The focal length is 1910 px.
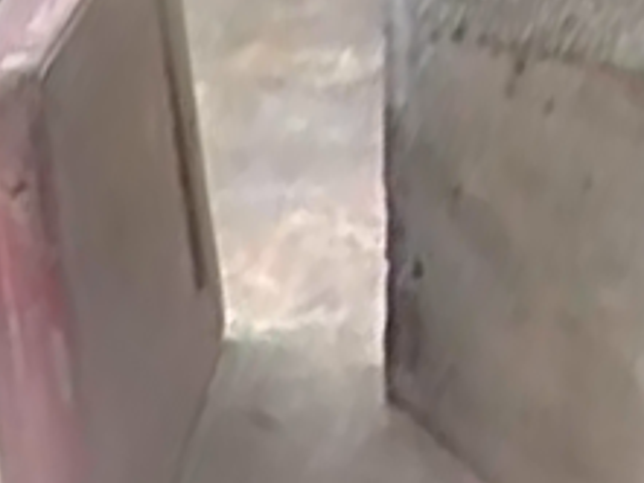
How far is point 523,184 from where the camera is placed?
1248 mm

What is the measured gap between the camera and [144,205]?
128.3 cm

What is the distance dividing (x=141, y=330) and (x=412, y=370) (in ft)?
0.674

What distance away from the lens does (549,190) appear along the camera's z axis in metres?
1.239

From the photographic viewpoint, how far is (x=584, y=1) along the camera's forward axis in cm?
114.2

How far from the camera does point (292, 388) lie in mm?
1434

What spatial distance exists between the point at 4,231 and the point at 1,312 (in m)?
0.057

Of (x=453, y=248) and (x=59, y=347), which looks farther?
(x=453, y=248)

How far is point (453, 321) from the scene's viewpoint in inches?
52.21

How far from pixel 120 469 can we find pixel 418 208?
27.7 centimetres

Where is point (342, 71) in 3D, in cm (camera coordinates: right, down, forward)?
(1.9, -16.9, 193.3)

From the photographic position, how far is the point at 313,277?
1534 millimetres

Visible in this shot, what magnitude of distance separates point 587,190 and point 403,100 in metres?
0.135

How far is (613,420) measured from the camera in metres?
1.279

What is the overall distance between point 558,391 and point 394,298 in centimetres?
12.5

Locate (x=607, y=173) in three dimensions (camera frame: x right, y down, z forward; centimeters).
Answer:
(17.1, -4.1, 120.1)

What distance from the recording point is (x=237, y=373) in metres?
1.436

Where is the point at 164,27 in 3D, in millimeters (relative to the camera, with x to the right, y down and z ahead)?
(-108, -147, 1320)

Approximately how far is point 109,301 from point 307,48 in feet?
2.634
